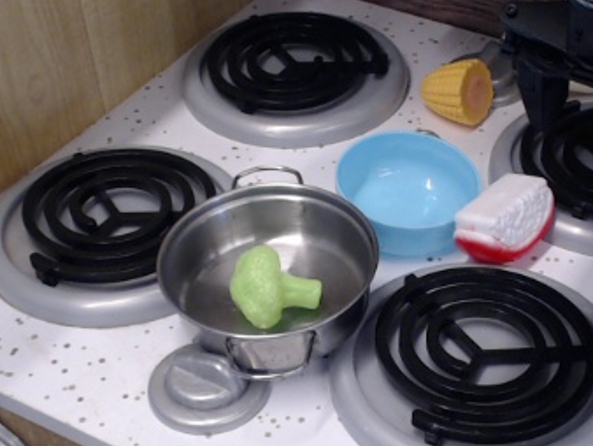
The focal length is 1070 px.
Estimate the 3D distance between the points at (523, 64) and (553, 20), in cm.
2.4
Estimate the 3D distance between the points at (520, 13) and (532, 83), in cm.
3.4
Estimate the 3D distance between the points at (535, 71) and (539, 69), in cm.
0.2
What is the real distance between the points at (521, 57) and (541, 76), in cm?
1.3
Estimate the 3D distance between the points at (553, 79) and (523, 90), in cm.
2.1
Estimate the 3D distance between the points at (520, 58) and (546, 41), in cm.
1.9
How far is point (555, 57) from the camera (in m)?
0.507
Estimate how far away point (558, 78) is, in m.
0.541
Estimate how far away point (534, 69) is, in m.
0.505
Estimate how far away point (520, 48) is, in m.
0.506
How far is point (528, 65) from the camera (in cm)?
50.4
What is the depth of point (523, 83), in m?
0.517
